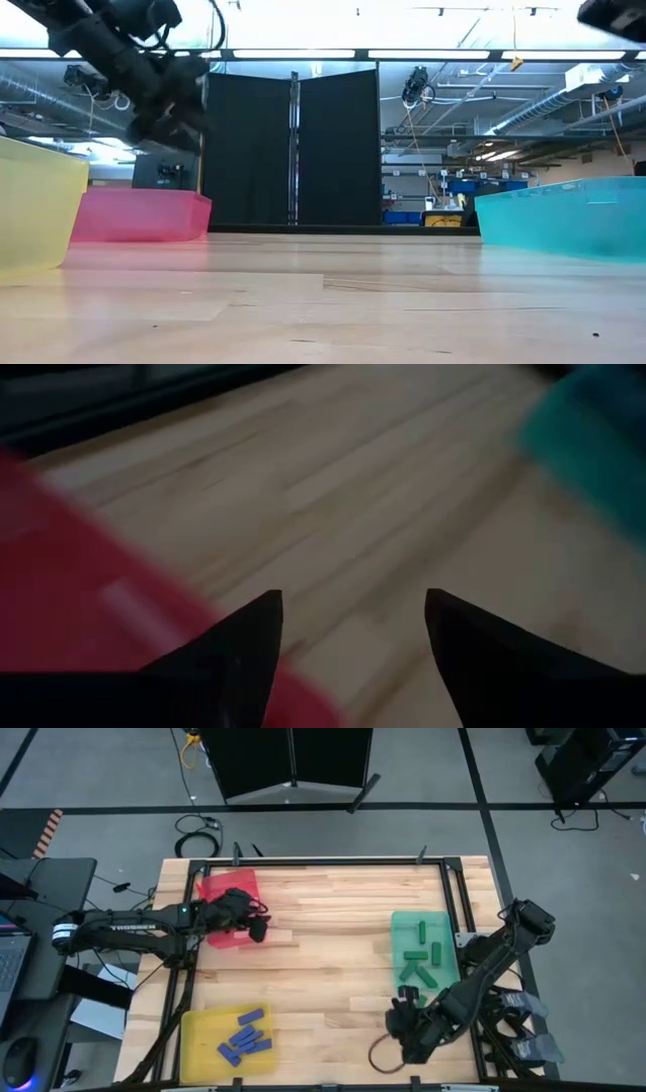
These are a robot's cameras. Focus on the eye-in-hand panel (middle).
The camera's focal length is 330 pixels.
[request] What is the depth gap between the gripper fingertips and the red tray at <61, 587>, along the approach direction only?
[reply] About 3.8 inches
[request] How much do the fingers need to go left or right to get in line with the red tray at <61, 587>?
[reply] Left by 7.4 inches
